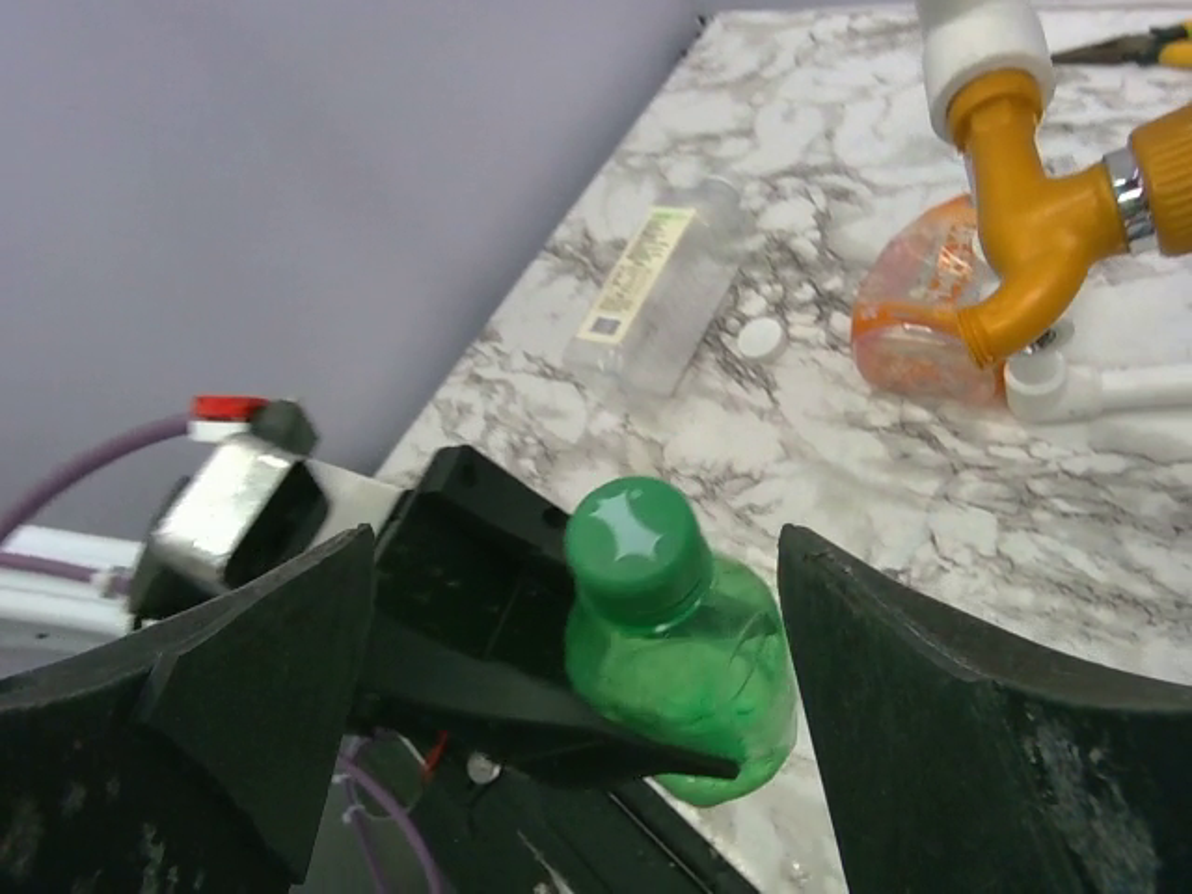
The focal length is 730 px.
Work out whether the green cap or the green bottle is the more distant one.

green bottle

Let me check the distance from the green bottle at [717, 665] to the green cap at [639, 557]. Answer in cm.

5.5

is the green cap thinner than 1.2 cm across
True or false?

false

